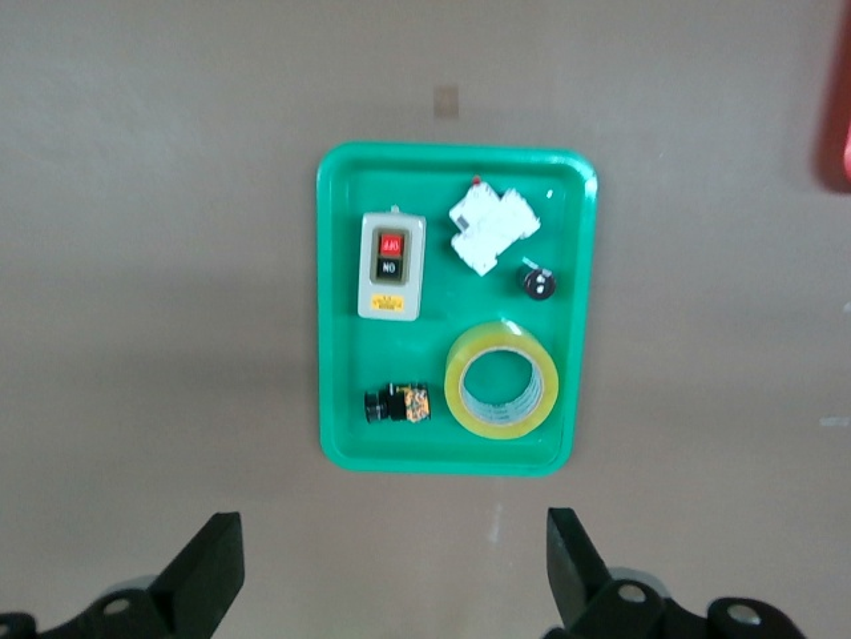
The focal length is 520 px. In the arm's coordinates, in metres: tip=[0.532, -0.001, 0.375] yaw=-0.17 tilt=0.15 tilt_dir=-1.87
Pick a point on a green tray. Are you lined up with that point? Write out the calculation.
Green tray: at (364, 176)
Spot straight below the gripper: (426, 300)
Error right in the image ≈ -0.057 m
Error up in the image ≈ 0.124 m
Image right, in the arm's axes = (cos(yaw), sin(yaw)) = (cos(-0.17), sin(-0.17)) = (0.986, -0.169)
Image up, in the arm's axes = (-sin(yaw), cos(yaw)) = (0.169, 0.986)
Move = error right × image right + error up × image up = -0.057 × (0.986, -0.169) + 0.124 × (0.169, 0.986) = (-0.035, 0.132) m
Goal = tip + move = (0.532, -0.001) + (-0.035, 0.132) = (0.497, 0.131) m
Distance to move = √((-0.035)² + 0.132²) = 0.137 m
Lined up (within 0.02 m)? 0.137 ≥ 0.02, so no
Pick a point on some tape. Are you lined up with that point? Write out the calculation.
Tape: at (509, 420)
Spot straight below the gripper: (426, 300)
Error right in the image ≈ 0.083 m
Error up in the image ≈ -0.115 m
Image right, in the arm's axes = (cos(yaw), sin(yaw)) = (cos(-0.17), sin(-0.17)) = (0.986, -0.169)
Image up, in the arm's axes = (-sin(yaw), cos(yaw)) = (0.169, 0.986)
Move = error right × image right + error up × image up = 0.083 × (0.986, -0.169) + (-0.115) × (0.169, 0.986) = (0.062, -0.127) m
Goal = tip + move = (0.532, -0.001) + (0.062, -0.127) = (0.594, -0.128) m
Distance to move = √(0.062² + (-0.127)²) = 0.141 m
Lined up (within 0.02 m)? 0.141 ≥ 0.02, so no
